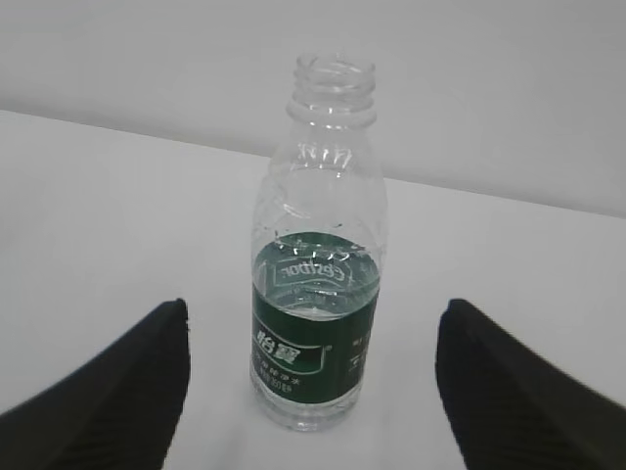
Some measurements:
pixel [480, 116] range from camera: 440 mm
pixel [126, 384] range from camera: 83 mm
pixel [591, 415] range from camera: 71 mm
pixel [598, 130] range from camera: 426 mm
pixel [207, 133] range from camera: 508 mm
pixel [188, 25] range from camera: 446 mm
